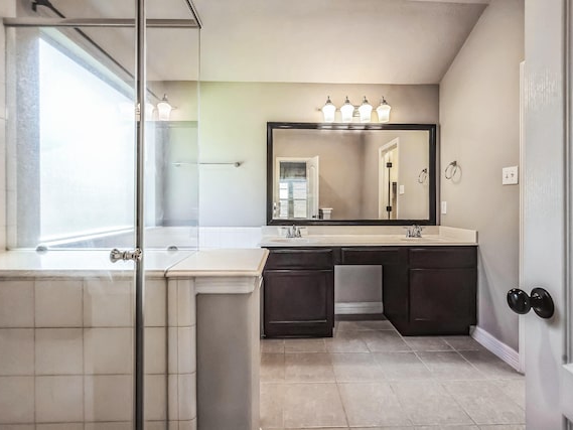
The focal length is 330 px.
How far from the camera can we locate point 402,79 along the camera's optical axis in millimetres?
2950

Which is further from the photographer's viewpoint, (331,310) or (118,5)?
(331,310)

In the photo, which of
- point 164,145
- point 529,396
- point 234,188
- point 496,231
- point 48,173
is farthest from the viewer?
point 234,188

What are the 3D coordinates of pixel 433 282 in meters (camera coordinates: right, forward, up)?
(1.15, 2.53, -0.53)

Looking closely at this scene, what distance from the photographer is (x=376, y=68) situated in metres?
2.86

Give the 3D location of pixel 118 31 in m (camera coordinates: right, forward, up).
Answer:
(-0.74, 1.46, 0.81)

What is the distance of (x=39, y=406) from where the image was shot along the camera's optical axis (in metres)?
1.06

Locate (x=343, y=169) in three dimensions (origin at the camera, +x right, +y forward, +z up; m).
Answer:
(0.54, 3.03, 0.42)

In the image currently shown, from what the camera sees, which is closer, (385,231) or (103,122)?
(103,122)

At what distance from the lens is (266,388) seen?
1874 millimetres

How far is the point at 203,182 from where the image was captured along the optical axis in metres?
2.99

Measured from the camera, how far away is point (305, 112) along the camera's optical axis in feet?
9.90

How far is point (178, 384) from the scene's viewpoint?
1134 mm

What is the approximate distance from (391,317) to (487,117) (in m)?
1.79

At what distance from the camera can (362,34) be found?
8.45ft

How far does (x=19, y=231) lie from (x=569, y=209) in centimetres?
171

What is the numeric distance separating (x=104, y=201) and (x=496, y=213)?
93.8 inches

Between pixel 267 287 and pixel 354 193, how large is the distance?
3.96 ft

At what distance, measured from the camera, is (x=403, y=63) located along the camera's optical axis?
2820 mm

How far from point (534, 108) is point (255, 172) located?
2.51m

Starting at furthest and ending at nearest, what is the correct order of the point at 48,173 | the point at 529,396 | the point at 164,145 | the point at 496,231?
the point at 496,231
the point at 164,145
the point at 48,173
the point at 529,396

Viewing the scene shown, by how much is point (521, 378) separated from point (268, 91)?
284 cm

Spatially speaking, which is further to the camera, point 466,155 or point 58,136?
point 466,155
